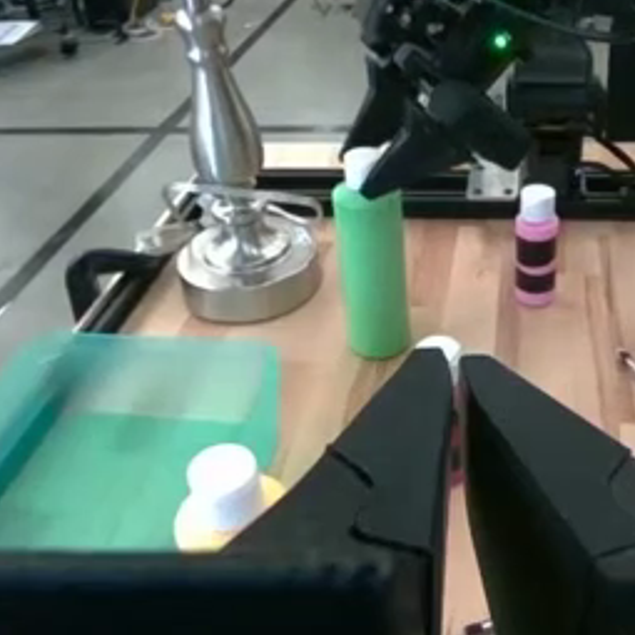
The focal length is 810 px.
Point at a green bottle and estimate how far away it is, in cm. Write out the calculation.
Position in the image: (367, 220)
Endpoints: (361, 148), (381, 356)
Size in pixels = sqrt((381 - 361)**2 + (356 - 148)**2) = 209 px
Actual size ~ 13.6 cm
Distance from the camera = focal length * actual size / size in pixels = 810 * 13.6 / 209 = 52.7 cm
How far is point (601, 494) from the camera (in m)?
0.067
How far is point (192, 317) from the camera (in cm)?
58.2
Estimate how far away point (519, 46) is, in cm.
45.0
